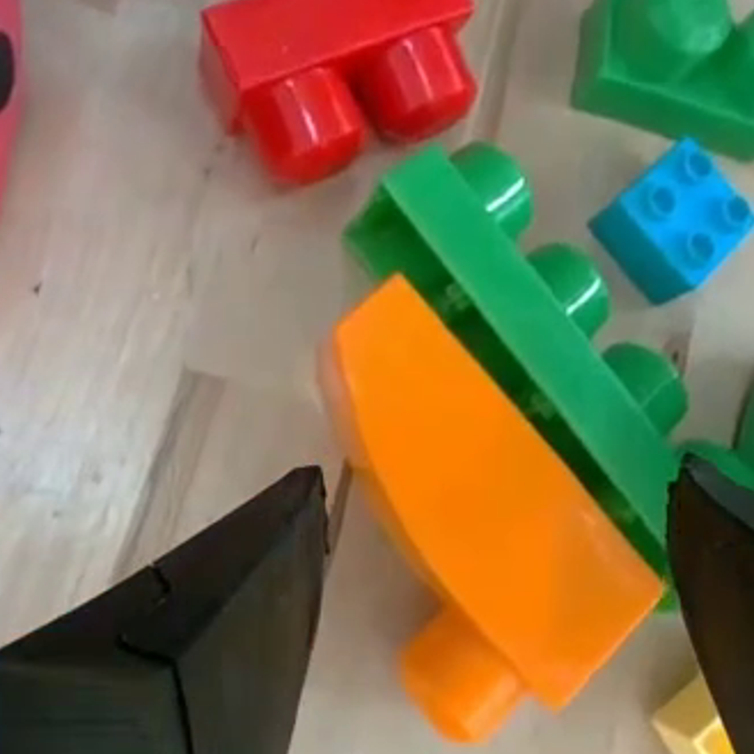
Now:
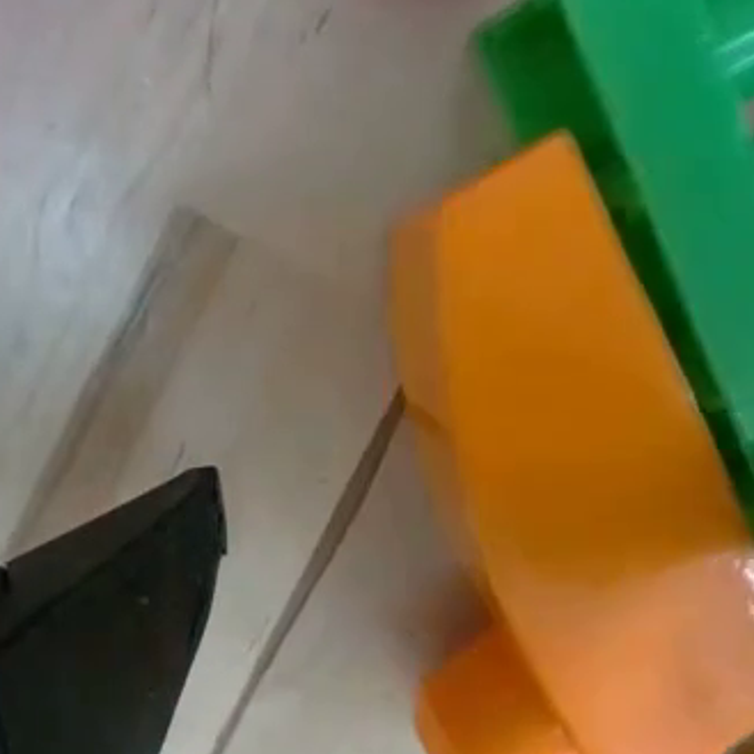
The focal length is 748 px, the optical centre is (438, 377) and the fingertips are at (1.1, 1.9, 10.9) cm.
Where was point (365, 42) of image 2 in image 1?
[284, 249]
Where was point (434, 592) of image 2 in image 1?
[404, 603]
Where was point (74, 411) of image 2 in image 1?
[134, 513]
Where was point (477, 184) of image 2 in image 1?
[354, 313]
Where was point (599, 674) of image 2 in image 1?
[515, 614]
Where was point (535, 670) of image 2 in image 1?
[476, 622]
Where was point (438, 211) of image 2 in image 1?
[337, 331]
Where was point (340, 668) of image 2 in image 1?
[350, 667]
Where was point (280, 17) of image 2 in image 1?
[229, 246]
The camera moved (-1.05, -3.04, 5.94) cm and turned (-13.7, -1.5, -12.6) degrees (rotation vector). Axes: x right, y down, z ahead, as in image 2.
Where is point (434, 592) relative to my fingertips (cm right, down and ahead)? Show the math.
Match in image 1: (404, 603)
Lens distortion: small
Without the rotation = (404, 603) rotated by (13.7, 1.5, 12.6) degrees = (397, 409)
Parallax in y = 409 - 592 = -183 px
Pixels from centre = 409 - 377 = 32 px
Depth = (focal length * move down - pixels from centre * move ahead) / parallax = (748 * (-3.04) - 32 * 5.94) / (-183) = (-2273.92 - 190.08) / (-183) = -2464 / (-183) = 13.5 cm
Right of the camera = (x - centre x) * depth / focal length = (434 - 438) * 13.5 / 748 = -0.1 cm
Down from the camera = (y - centre y) * depth / focal length = (592 - 377) * 13.5 / 748 = 3.9 cm
From the fingertips = (right, down, depth) - fingertips = (-0.1, 3.9, 13.5) - (1.1, 1.9, 10.9) = (-1.2, 2.0, 2.6) cm
Between the fingers? no
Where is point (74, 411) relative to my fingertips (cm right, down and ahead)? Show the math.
Match in image 1: (134, 513)
Lens distortion: small
Without the rotation = (134, 513) rotated by (13.7, 1.5, 12.6) degrees = (155, 267)
Parallax in y = 267 - 411 = -144 px
Pixels from centre = 267 - 377 = -110 px
Depth = (focal length * move down - pixels from centre * move ahead) / parallax = (748 * (-3.04) - (-110) * 5.94) / (-144) = (-2273.92 - (-653.4)) / (-144) = -1620.52 / (-144) = 11.3 cm
Right of the camera = (x - centre x) * depth / focal length = (74 - 438) * 11.3 / 748 = -5.5 cm
Down from the camera = (y - centre y) * depth / focal length = (411 - 377) * 11.3 / 748 = 0.5 cm
From the fingertips = (right, down, depth) - fingertips = (-5.5, 0.5, 11.3) - (1.1, 1.9, 10.9) = (-6.6, -1.4, 0.4) cm
Between the fingers? no
